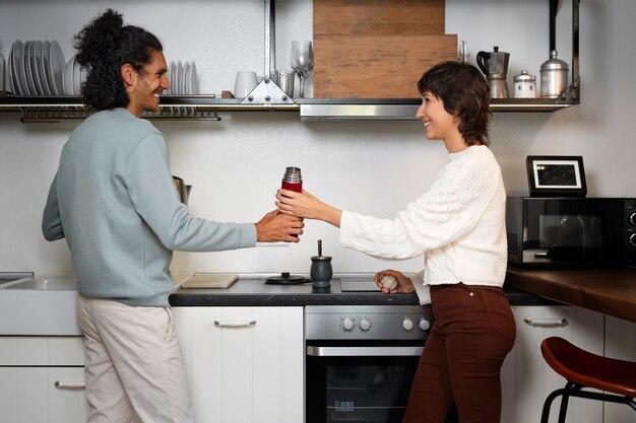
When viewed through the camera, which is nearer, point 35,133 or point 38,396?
point 38,396

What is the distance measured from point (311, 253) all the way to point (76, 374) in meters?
1.14

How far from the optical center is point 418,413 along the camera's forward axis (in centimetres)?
220

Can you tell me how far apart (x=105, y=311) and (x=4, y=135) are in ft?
4.86

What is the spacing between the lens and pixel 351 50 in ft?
9.05

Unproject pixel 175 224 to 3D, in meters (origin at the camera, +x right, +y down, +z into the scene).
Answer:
(-0.42, 0.04, 1.94)

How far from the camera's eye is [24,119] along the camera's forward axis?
3.01 meters

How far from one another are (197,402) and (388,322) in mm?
773

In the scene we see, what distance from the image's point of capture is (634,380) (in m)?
1.98

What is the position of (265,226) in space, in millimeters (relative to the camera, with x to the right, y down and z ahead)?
(-177, 52, 2238)

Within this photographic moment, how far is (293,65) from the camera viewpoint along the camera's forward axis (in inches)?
110

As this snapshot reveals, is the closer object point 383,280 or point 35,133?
point 383,280

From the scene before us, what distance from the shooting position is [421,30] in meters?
2.96

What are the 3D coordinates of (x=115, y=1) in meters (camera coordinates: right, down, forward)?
(-0.93, -0.97, 3.04)

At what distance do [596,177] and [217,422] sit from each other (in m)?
2.04

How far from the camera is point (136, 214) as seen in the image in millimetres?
1971

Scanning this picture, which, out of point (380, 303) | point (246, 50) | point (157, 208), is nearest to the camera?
point (157, 208)

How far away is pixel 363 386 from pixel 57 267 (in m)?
1.57

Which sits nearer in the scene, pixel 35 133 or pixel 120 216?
pixel 120 216

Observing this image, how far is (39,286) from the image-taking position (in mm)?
2936

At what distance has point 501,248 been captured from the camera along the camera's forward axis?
2.06 metres

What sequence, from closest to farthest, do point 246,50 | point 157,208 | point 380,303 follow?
point 157,208 → point 380,303 → point 246,50

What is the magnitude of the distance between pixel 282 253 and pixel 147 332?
113 centimetres
